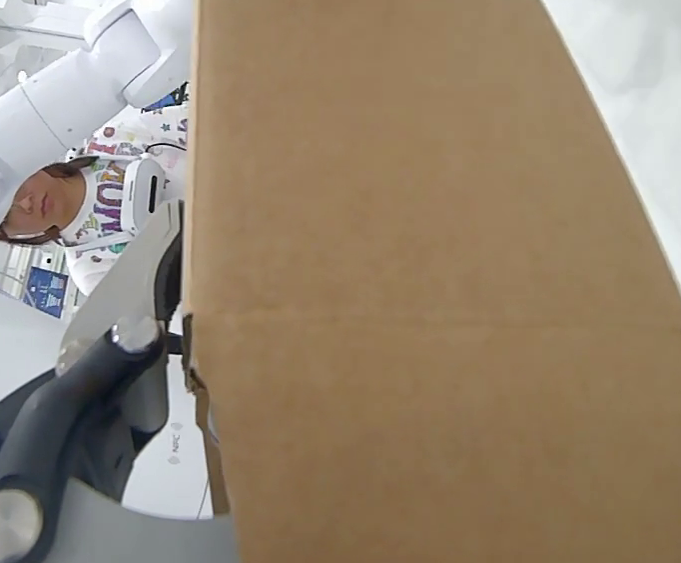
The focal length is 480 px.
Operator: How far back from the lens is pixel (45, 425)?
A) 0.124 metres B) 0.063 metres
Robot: B
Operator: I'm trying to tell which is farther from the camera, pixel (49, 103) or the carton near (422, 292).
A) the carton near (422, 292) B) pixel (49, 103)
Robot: B
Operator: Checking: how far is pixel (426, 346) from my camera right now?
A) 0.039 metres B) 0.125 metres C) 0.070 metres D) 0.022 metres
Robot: C
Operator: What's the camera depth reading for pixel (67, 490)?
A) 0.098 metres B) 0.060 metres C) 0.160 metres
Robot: B
